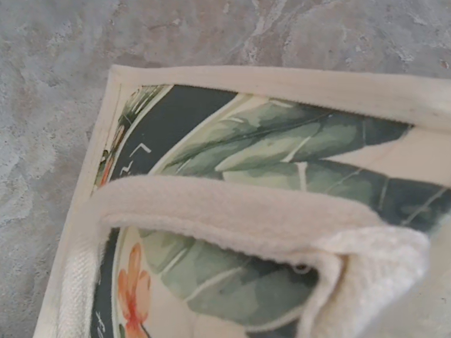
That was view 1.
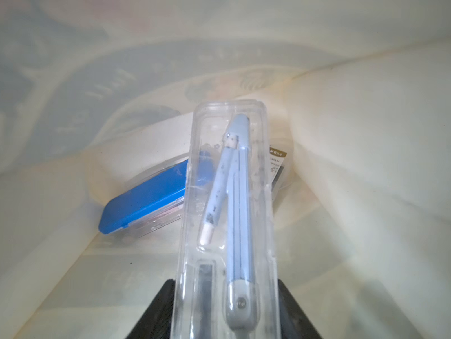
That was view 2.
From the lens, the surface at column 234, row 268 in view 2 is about 7.3 centimetres away.
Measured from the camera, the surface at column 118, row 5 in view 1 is 40.2 centimetres away.
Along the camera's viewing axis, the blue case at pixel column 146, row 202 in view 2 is 20.9 centimetres out.
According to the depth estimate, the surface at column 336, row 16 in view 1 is 42.5 centimetres from the camera.
